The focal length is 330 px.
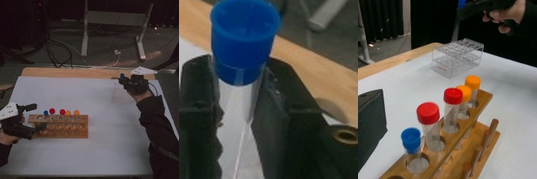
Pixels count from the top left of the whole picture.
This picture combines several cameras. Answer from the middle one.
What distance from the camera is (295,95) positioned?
80mm

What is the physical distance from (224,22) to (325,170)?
0.035 meters

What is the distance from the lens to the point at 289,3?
1.540 metres

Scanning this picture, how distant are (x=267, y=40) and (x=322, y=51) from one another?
4.334 feet

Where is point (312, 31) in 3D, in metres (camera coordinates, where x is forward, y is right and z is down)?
(1.435, 0.177, -0.244)

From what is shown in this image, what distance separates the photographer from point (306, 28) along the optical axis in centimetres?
144.4

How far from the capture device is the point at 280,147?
0.255 feet

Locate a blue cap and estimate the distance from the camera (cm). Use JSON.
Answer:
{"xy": [244, 37], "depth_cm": 6.6}

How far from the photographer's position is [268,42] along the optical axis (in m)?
0.068

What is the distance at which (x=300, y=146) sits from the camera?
78mm

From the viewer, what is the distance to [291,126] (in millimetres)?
75

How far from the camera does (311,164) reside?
80 mm

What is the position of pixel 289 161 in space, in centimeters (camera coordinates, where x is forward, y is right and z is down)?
(7.8, 0.4, 1.6)
